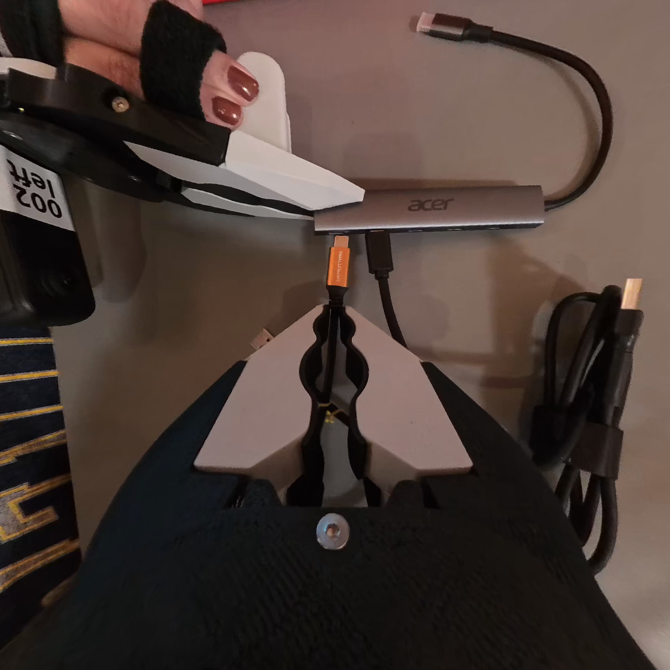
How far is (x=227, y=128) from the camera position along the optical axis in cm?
11.6

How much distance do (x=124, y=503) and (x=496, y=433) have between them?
0.278 ft

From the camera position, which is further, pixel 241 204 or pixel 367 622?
pixel 241 204

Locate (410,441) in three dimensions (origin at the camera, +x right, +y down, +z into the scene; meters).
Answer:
(0.018, 0.026, 0.070)

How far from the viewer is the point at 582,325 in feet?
0.487

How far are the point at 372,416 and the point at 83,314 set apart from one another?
0.547 ft

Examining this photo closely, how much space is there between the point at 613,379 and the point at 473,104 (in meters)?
0.170

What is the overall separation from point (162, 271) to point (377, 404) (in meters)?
0.179

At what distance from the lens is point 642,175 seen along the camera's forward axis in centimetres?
15.3

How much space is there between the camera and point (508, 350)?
0.152m

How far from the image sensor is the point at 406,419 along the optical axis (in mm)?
75

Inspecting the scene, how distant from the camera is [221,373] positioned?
175mm

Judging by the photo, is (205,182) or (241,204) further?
(241,204)

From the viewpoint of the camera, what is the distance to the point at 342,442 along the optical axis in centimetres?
15.9

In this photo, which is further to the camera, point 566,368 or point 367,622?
point 566,368

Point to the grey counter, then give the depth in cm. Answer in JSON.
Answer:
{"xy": [223, 295], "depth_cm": 18.2}

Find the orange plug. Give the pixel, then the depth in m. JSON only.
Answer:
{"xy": [338, 263], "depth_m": 0.149}

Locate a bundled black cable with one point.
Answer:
(600, 409)

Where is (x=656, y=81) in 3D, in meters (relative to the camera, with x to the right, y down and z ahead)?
(0.179, -0.141, 0.158)

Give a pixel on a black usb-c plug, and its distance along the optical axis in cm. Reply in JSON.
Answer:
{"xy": [378, 250], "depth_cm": 14.9}

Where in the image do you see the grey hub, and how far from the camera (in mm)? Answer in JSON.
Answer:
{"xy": [430, 210], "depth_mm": 147}

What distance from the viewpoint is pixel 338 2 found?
19.7 centimetres
